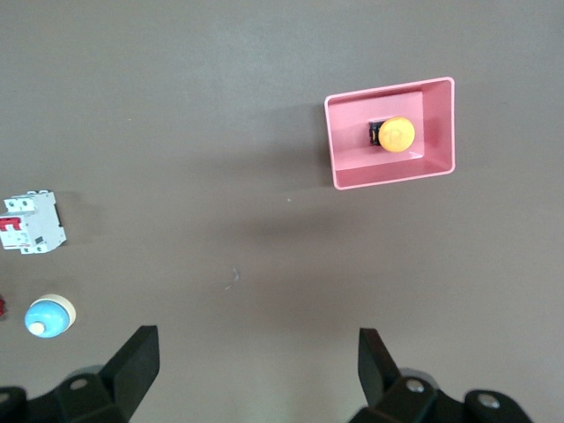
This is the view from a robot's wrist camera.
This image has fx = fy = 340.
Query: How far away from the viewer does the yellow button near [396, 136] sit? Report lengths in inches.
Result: approximately 14.8 inches
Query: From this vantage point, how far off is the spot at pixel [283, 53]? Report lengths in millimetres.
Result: approximately 426 millimetres
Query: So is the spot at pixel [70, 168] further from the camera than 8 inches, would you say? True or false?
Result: true
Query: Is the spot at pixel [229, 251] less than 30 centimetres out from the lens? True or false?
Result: false
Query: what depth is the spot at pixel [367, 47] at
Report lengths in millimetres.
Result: approximately 424 millimetres
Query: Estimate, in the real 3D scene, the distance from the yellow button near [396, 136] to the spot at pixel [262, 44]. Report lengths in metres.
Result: approximately 0.201 metres
